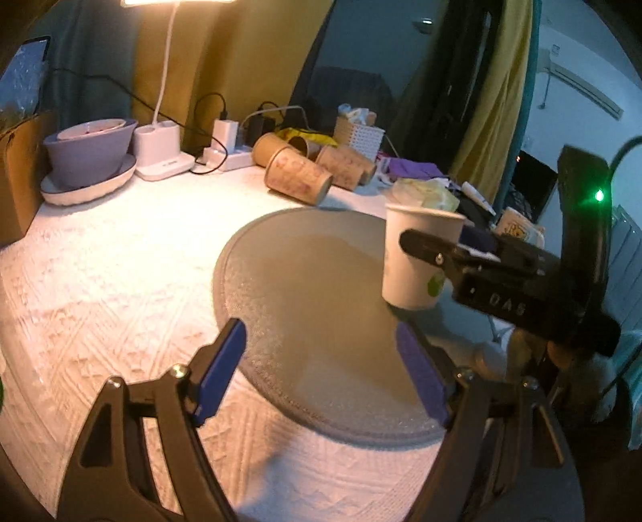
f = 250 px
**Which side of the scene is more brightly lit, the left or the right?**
The left side

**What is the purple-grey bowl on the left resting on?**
A white plate

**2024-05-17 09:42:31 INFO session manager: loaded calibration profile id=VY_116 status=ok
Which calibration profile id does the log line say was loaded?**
The log line says the calibration profile VY_116 was loaded.

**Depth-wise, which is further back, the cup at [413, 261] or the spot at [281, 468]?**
the cup at [413, 261]

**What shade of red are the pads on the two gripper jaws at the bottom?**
They aren't red; they're blue

